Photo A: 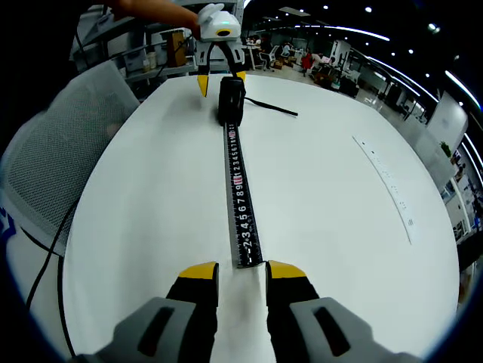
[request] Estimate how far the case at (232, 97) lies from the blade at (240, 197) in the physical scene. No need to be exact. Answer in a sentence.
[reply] The estimated distance from the case at (232, 97) to the blade at (240, 197) is 176 mm.
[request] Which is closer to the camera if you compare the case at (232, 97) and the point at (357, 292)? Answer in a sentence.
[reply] Of the two, the case at (232, 97) and the point at (357, 292), the one nearest the camera is the point at (357, 292).
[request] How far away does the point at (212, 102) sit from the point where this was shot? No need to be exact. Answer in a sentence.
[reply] Seen from the camera, the point at (212, 102) lies at a depth of 352 mm.
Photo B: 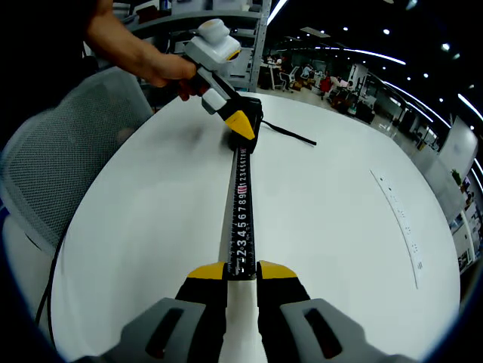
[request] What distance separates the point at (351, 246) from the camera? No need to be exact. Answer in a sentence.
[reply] The camera's distance to the point at (351, 246) comes out to 169 mm.
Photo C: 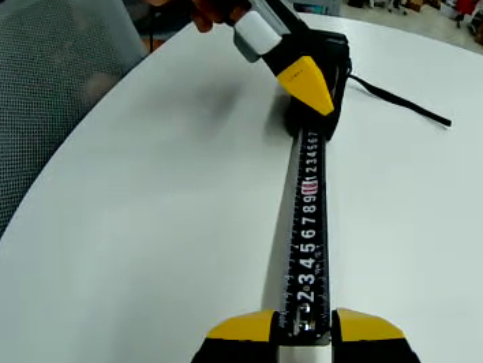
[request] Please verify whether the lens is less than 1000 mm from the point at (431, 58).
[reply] Yes.
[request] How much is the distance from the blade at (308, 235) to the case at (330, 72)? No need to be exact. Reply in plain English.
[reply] Straight-line distance, the blade at (308, 235) to the case at (330, 72): 141 mm.
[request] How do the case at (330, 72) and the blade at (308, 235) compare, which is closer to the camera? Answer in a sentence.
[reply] Weighing the case at (330, 72) against the blade at (308, 235) for camera distance, the nearer is the blade.
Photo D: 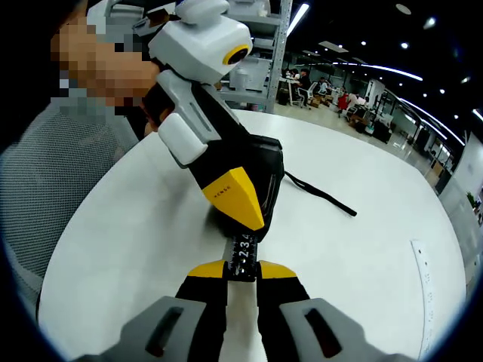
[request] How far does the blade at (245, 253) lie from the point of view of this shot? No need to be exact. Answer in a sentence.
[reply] The distance between the lens and the blade at (245, 253) is 121 mm.
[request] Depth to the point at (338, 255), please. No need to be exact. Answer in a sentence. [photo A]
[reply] The point at (338, 255) sits 156 mm from the camera.
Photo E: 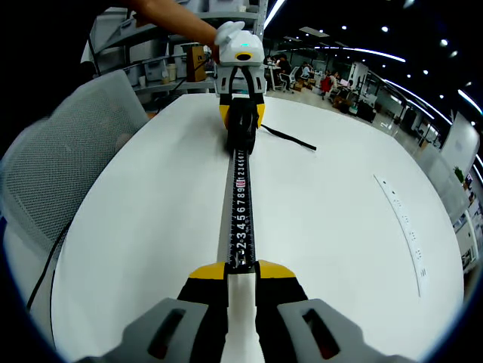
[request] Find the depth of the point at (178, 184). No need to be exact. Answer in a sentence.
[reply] The camera is separated from the point at (178, 184) by 212 mm.
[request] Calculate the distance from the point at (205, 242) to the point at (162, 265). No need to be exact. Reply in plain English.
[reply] Straight-line distance, the point at (205, 242) to the point at (162, 265): 54 mm.
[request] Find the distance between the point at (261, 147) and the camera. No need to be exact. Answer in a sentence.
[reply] The point at (261, 147) lies at roughly 292 mm from the camera.
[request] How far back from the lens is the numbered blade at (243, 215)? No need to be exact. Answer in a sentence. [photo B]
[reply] In camera coordinates, the numbered blade at (243, 215) has a depth of 157 mm.
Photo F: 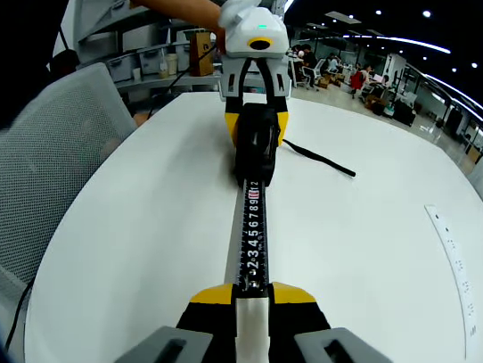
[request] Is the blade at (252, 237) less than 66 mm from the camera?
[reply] No.
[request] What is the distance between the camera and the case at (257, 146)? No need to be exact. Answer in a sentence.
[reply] The camera is separated from the case at (257, 146) by 193 mm.
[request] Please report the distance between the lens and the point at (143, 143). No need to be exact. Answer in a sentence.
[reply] The point at (143, 143) is at a depth of 306 mm.
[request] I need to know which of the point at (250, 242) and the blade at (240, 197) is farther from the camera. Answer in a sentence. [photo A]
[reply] Given the point at (250, 242) and the blade at (240, 197), the farther one from the lens is the blade at (240, 197).
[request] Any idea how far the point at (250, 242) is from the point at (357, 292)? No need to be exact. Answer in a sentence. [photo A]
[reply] From the point at (250, 242) to the point at (357, 292) it is 153 mm.
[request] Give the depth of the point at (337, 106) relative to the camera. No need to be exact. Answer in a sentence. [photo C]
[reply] The point at (337, 106) appears at a camera distance of 233 mm.
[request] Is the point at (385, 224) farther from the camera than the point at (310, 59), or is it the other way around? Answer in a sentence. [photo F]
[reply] Checking the point at (385, 224) against the point at (310, 59), the farther from the camera turns out to be the point at (310, 59).
